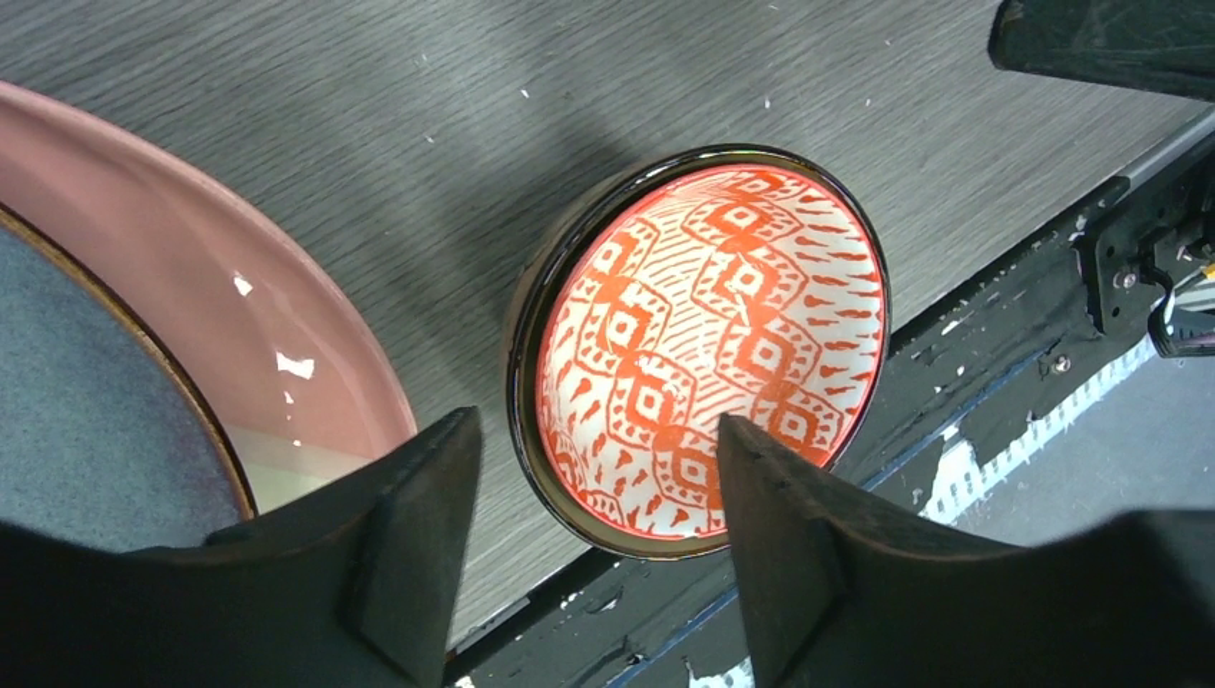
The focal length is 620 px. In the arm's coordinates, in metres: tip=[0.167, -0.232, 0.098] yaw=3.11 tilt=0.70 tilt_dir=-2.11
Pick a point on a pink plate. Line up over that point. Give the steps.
Pink plate: pixel (260, 326)
Spot straight below the gripper: (556, 384)
Gap right in the image ≈ -0.072 m
Gap up in the image ≈ 0.024 m
Image right, in the arm's axes = (cos(yaw), sin(yaw)) = (cos(3.11), sin(3.11)) = (-1.000, 0.032)
Image up, in the arm's axes = (-sin(yaw), cos(yaw)) = (-0.032, -1.000)
Move = gap right × image right + gap up × image up = -0.072 × (-1.000, 0.032) + 0.024 × (-0.032, -1.000) = (0.071, -0.026) m
Target = tip + move = (0.167, -0.232) + (0.071, -0.026) = (0.238, -0.258) m
Length of the move = √(0.071² + (-0.026)²) = 0.076 m
Lined up to begin with (within 0.02 m)? 0.076 ≥ 0.02, so no
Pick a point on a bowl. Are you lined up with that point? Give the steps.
Bowl: pixel (702, 304)
Spot straight below the gripper: (556, 384)
Gap right in the image ≈ 0.068 m
Gap up in the image ≈ 0.011 m
Image right, in the arm's axes = (cos(yaw), sin(yaw)) = (cos(3.11), sin(3.11)) = (-1.000, 0.032)
Image up, in the arm's axes = (-sin(yaw), cos(yaw)) = (-0.032, -1.000)
Move = gap right × image right + gap up × image up = 0.068 × (-1.000, 0.032) + 0.011 × (-0.032, -1.000) = (-0.068, -0.009) m
Target = tip + move = (0.167, -0.232) + (-0.068, -0.009) = (0.099, -0.241) m
Length of the move = √((-0.068)² + (-0.009)²) = 0.069 m
Lined up (within 0.02 m)? 0.069 ≥ 0.02, so no
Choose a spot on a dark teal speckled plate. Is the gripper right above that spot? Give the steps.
Dark teal speckled plate: pixel (119, 473)
Spot straight below the gripper: (556, 384)
Gap right in the image ≈ -0.102 m
Gap up in the image ≈ -0.004 m
Image right, in the arm's axes = (cos(yaw), sin(yaw)) = (cos(3.11), sin(3.11)) = (-1.000, 0.032)
Image up, in the arm's axes = (-sin(yaw), cos(yaw)) = (-0.032, -1.000)
Move = gap right × image right + gap up × image up = -0.102 × (-1.000, 0.032) + (-0.004) × (-0.032, -1.000) = (0.102, 0.001) m
Target = tip + move = (0.167, -0.232) + (0.102, 0.001) = (0.269, -0.231) m
Length of the move = √(0.102² + 0.001²) = 0.102 m
Lined up (within 0.02 m)? 0.102 ≥ 0.02, so no
